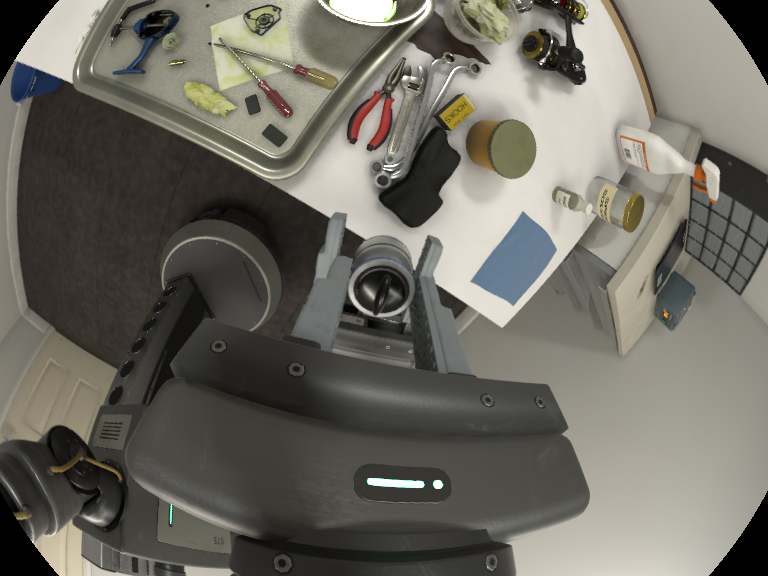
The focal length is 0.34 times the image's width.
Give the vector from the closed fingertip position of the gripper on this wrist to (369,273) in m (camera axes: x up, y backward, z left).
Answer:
(0.003, 0.017, 0.006)

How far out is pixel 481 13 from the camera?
16.5 cm

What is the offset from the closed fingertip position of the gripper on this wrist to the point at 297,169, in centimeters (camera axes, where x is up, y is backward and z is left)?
(13.4, -12.0, 9.9)

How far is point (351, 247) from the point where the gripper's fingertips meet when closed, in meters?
1.072

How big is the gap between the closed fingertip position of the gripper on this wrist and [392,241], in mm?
26

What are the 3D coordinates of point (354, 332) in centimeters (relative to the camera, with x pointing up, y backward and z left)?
(-3.7, -21.3, 2.4)

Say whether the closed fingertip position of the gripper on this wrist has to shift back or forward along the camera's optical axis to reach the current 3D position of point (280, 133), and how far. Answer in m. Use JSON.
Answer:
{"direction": "forward", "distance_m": 0.104}

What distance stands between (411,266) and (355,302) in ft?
0.133

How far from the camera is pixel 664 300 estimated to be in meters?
0.519

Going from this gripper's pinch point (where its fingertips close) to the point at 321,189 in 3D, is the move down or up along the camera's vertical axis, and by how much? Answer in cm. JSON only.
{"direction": "up", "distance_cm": 12.5}

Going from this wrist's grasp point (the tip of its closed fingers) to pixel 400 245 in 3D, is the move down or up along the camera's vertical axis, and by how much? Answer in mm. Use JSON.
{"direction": "up", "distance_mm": 22}

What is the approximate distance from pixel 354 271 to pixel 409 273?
0.096 feet

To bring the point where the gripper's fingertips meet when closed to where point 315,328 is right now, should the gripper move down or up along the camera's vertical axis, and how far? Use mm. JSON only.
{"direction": "down", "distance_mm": 18}

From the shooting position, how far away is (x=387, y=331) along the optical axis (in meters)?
0.239

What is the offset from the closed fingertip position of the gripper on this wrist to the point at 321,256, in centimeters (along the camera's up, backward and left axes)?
(2.0, -3.9, 4.6)

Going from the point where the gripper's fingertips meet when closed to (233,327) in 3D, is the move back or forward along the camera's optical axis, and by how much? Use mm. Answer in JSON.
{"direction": "back", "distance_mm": 92}

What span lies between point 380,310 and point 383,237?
0.049 metres

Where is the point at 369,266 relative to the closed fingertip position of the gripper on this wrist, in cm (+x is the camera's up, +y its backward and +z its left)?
(0.7, 1.7, 0.6)

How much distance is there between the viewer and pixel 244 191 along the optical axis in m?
0.923

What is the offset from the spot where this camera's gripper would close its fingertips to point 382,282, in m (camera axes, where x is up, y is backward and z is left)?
(-0.001, 0.020, 0.000)
